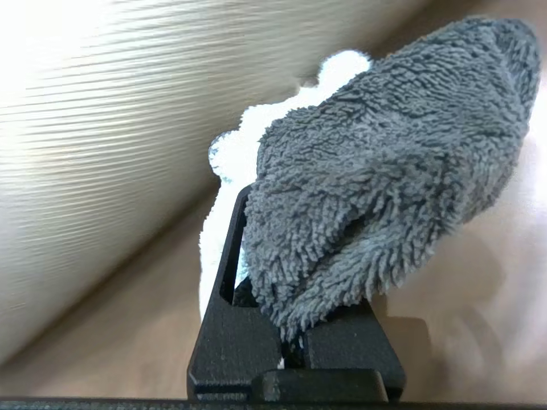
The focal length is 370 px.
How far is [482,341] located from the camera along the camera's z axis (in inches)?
6.53

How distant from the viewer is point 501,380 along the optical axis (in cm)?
16.2

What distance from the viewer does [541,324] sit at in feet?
0.517

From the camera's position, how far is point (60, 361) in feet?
0.901

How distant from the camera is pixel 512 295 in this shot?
0.163 m

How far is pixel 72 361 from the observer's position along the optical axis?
27.0 centimetres

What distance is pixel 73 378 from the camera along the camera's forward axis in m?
0.267

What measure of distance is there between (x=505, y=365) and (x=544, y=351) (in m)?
0.016

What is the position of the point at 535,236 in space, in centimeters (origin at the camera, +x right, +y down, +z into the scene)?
(11.1, 1.3, 16.1)

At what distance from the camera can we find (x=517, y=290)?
162 millimetres

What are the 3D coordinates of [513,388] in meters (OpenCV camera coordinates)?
(0.102, 0.078, 0.160)

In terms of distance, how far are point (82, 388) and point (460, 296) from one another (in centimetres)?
26.5

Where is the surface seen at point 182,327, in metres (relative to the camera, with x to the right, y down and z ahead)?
(-0.059, 0.080, 0.232)

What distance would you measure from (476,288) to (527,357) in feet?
0.106

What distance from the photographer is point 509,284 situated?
16.4 cm
